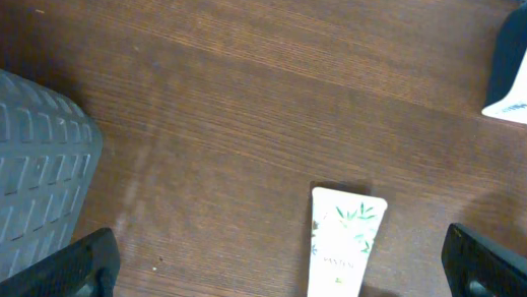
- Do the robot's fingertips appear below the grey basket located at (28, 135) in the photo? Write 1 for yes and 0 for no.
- 1
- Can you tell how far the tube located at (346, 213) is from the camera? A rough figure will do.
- ~33 centimetres
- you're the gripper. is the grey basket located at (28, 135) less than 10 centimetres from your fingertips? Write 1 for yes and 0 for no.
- 0
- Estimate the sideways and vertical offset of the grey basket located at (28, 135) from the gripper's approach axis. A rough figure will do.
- left by 17 centimetres / down by 3 centimetres
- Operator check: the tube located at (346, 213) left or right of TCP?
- right
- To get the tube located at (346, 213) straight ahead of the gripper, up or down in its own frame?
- down
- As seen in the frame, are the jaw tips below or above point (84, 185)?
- below
